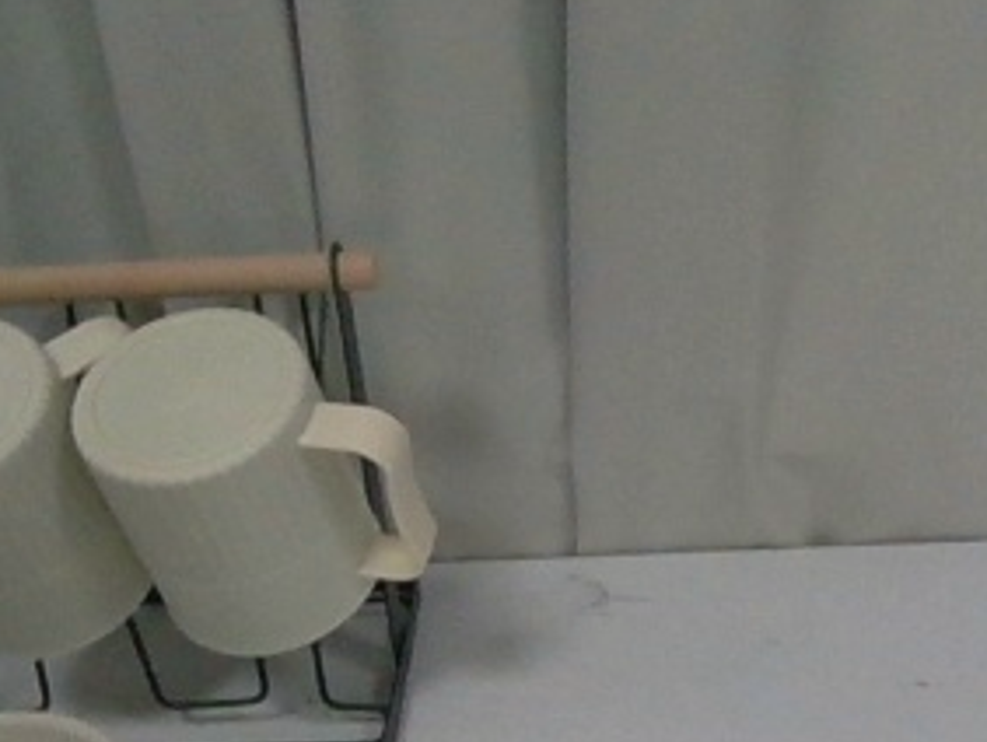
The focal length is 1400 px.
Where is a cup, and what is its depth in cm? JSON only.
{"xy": [222, 460], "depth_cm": 42.1}
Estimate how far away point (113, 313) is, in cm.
50.2
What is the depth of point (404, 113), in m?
0.507
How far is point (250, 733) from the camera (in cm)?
53.3
